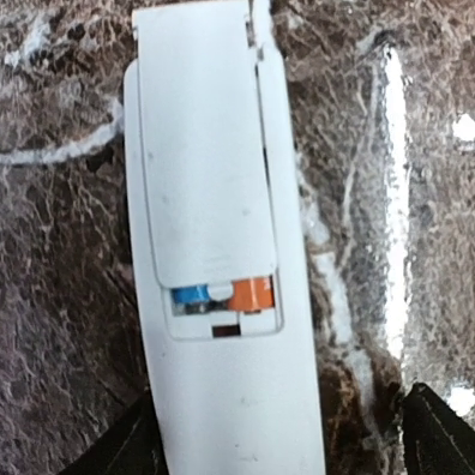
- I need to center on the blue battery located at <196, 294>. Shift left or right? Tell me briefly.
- From the hand's current position, the blue battery located at <196, 294> is to the left.
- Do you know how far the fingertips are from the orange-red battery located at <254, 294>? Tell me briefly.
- The orange-red battery located at <254, 294> lies roughly 1.4 inches from the fingertips.
